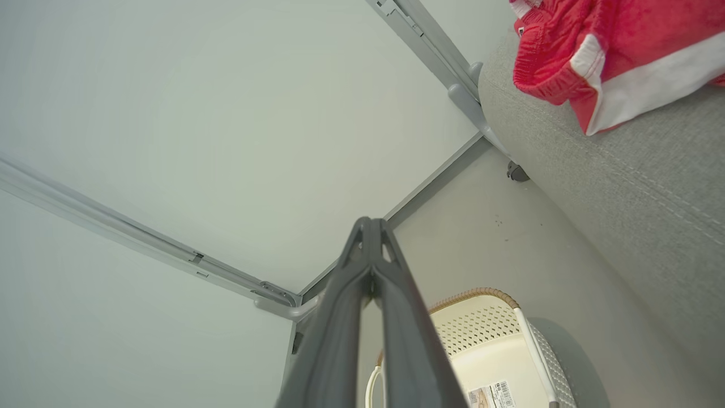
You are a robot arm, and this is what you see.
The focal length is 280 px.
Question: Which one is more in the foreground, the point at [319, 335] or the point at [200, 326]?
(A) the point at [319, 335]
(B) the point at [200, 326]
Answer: (A)

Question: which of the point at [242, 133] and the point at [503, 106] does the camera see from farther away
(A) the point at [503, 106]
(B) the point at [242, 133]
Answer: (B)

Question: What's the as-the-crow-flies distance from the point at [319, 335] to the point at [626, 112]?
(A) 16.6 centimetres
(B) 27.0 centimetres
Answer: (B)

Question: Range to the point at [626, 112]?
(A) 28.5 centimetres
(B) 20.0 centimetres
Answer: (B)

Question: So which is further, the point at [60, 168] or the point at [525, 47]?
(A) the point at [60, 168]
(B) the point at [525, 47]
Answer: (A)

